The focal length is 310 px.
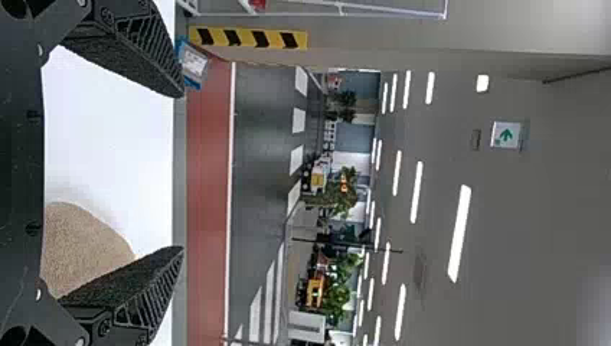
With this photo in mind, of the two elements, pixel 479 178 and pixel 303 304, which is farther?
pixel 303 304

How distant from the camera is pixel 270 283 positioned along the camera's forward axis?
5.633 m

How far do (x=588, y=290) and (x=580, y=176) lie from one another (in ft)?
2.408

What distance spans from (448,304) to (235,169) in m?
3.324

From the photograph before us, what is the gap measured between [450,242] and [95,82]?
183.50 inches

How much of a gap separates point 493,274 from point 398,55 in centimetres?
241.8

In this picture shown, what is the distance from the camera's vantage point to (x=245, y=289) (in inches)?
162.66

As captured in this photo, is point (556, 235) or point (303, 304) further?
point (303, 304)

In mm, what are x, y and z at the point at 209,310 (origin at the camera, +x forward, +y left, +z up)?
(2934, 907, -1314)

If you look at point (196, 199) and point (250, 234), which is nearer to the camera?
point (196, 199)

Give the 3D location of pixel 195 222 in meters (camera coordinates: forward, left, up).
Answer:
(2.472, 0.876, -0.405)

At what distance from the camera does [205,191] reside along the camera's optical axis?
260.5 cm

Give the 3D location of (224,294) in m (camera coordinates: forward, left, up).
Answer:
(3.297, 0.865, -1.306)

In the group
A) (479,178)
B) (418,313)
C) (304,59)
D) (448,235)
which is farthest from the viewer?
(418,313)

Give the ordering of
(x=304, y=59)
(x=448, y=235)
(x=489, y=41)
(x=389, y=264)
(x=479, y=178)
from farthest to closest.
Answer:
(x=389, y=264) > (x=448, y=235) > (x=479, y=178) > (x=304, y=59) > (x=489, y=41)

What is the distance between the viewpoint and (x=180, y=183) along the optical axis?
7.129 feet

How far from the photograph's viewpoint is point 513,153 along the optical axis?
115.15 inches

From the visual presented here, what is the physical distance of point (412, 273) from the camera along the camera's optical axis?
6.100 metres

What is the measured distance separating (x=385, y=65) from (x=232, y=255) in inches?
98.59

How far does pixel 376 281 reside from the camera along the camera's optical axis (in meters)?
9.637

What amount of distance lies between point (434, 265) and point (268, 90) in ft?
12.136

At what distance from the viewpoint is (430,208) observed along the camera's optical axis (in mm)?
5374

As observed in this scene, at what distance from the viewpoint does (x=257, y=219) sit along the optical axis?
4393mm
